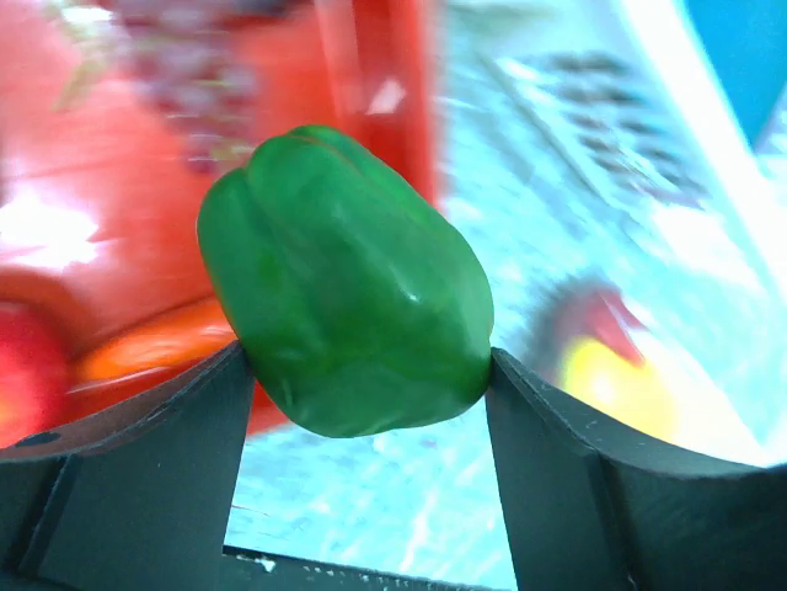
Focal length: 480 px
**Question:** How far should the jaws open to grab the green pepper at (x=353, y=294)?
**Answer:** 0.066 m

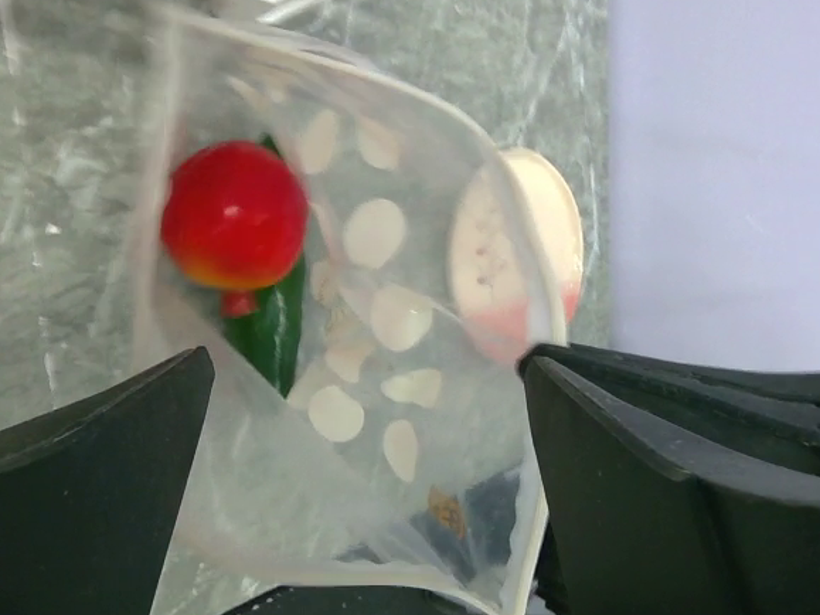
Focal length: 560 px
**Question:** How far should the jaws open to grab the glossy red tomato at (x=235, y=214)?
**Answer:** 0.072 m

